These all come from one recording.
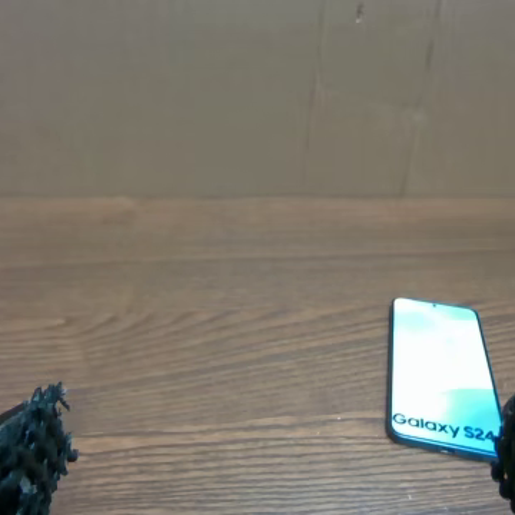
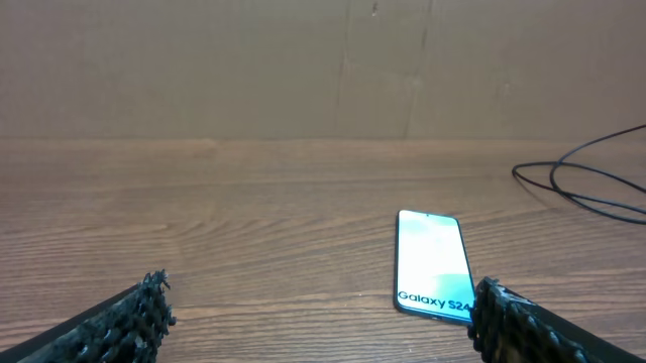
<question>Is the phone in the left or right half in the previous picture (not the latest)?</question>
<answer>Right</answer>
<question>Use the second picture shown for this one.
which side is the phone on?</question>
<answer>Right</answer>
